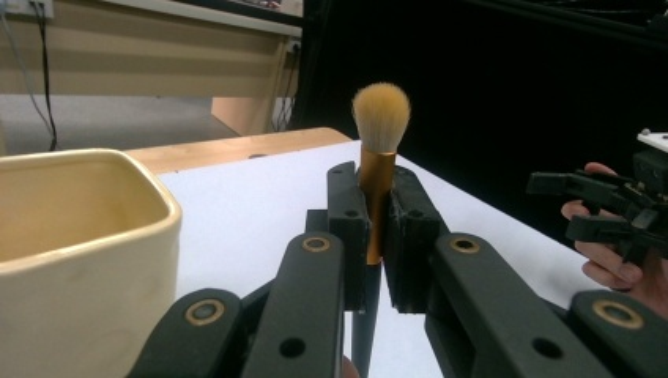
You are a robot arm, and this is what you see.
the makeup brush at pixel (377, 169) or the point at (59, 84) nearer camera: The makeup brush at pixel (377, 169)
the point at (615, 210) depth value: 342 mm
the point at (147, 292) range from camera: 166 mm
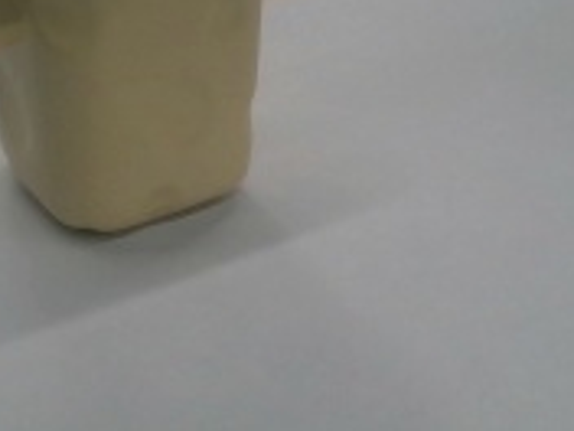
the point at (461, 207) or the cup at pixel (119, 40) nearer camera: The cup at pixel (119, 40)
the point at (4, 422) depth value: 186 mm
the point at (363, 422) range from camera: 197 mm
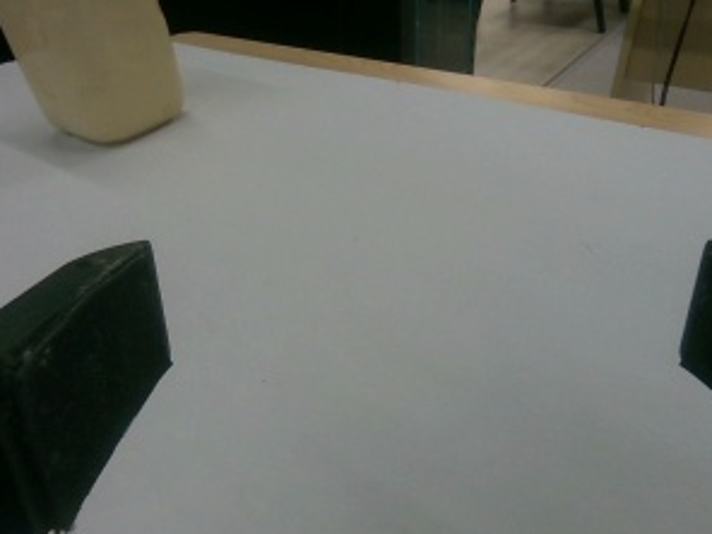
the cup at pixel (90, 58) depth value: 345 mm
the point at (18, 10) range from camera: 333 mm
